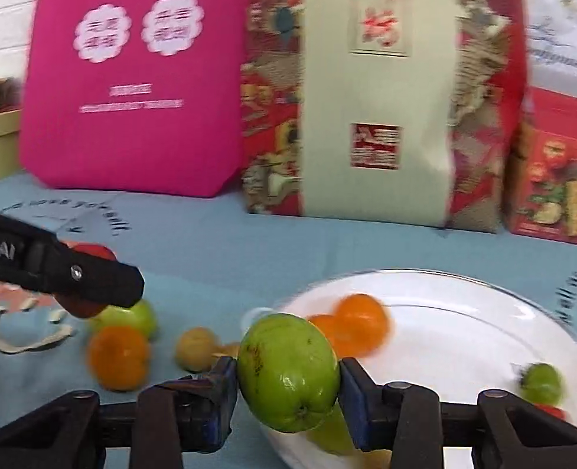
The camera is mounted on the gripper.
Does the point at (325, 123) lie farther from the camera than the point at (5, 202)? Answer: No.
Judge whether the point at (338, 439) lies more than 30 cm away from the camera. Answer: No.
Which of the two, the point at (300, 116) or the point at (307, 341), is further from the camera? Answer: point at (300, 116)
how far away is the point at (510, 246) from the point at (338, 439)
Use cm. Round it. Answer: 28
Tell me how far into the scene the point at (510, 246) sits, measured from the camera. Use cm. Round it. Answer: 38
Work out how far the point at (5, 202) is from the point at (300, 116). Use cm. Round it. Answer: 35
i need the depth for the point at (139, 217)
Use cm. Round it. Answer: 41
